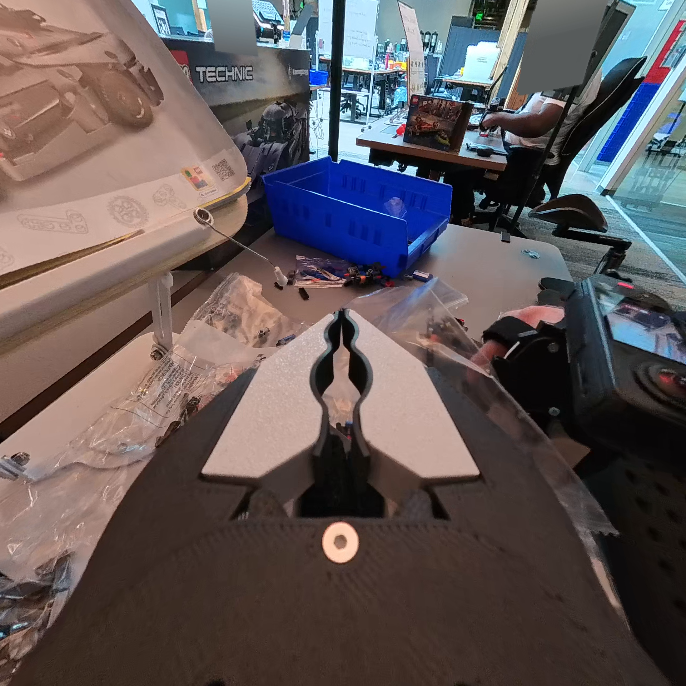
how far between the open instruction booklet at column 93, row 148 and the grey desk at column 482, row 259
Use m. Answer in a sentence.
As the crow flies, the open instruction booklet at column 93, row 148 to the grey desk at column 482, row 259 is 0.57 m.
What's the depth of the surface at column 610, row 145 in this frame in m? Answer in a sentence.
The surface at column 610, row 145 is at a depth of 3.91 m.
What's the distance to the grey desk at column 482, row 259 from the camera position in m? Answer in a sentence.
The distance between the lens and the grey desk at column 482, row 259 is 0.56 m.
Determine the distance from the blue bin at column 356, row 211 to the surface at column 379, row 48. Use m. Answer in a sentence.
In the real scene, the blue bin at column 356, row 211 and the surface at column 379, row 48 are separated by 6.50 m, point to point.
